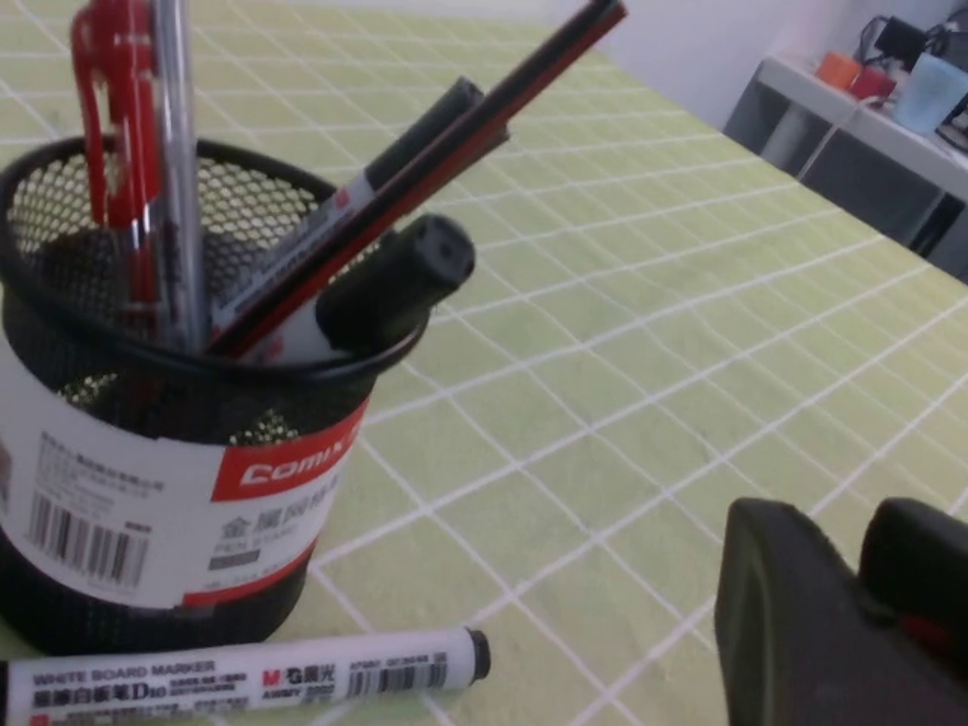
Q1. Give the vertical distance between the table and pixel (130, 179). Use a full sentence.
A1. Measured up from the table, pixel (130, 179) is at 100 millimetres.

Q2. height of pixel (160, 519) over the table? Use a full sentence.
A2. Relative to the table, the height of pixel (160, 519) is 56 millimetres.

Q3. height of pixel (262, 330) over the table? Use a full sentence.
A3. Measured up from the table, pixel (262, 330) is at 84 millimetres.

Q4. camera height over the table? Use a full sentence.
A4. The lens's height over the table is 206 millimetres.

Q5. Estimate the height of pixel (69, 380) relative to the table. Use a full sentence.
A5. Relative to the table, the height of pixel (69, 380) is 84 millimetres.

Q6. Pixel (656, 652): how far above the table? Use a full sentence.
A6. Pixel (656, 652) is 0 millimetres above the table.

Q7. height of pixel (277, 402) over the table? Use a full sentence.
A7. Measured up from the table, pixel (277, 402) is at 91 millimetres.

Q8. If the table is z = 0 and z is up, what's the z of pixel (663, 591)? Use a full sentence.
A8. Pixel (663, 591) is 0 millimetres above the table.

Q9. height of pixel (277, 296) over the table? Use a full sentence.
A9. Relative to the table, the height of pixel (277, 296) is 92 millimetres.

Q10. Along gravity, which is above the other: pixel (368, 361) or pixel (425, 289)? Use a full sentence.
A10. Of pixel (368, 361) and pixel (425, 289), pixel (425, 289) is higher.

